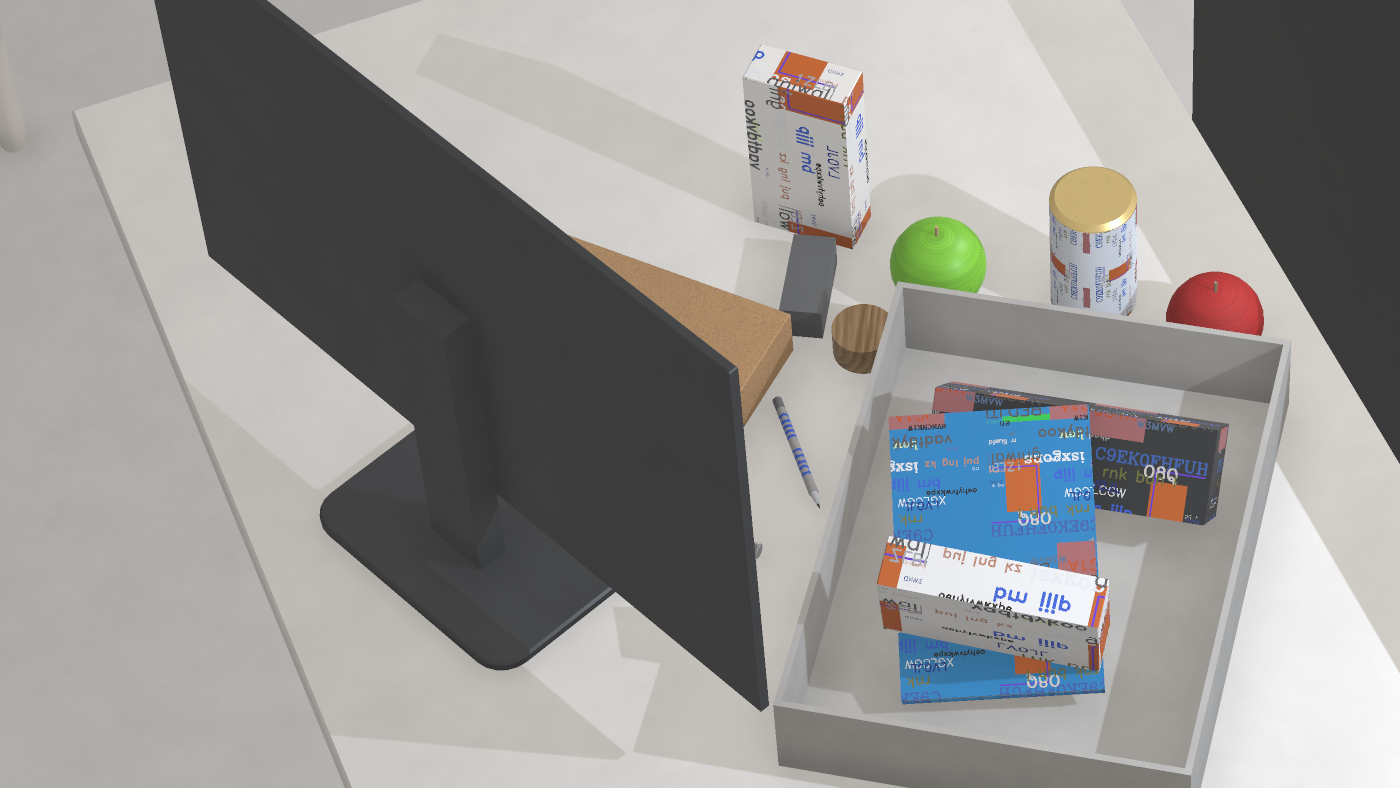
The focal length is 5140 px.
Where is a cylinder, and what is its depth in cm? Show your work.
Pixel: (858, 336)
Edge pixels: (845, 368), (864, 304)
Apparent size = sqrt((864 - 845)**2 + (368 - 304)**2) = 67 px
Actual size ~ 5.2 cm
Distance from the camera = focal length * actual size / apparent size = 5140 * 5.2 / 67 = 398.9 cm
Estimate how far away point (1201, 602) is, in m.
3.76
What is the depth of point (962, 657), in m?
3.70
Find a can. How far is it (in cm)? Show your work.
Pixel: (1093, 241)
Edge pixels: (1093, 167), (1093, 310)
Apparent size = 310 - 167 = 143 px
Actual size ~ 11.2 cm
Distance from the camera = focal length * actual size / apparent size = 5140 * 11.2 / 143 = 402.6 cm
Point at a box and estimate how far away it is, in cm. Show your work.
Pixel: (807, 145)
Edge pixels: (748, 149), (866, 143)
Apparent size = sqrt((866 - 748)**2 + (149 - 143)**2) = 118 px
Actual size ~ 9.3 cm
Distance from the camera = focal length * actual size / apparent size = 5140 * 9.3 / 118 = 405.1 cm
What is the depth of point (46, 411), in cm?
482.3
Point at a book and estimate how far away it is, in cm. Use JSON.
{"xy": [999, 512], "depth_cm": 372.7}
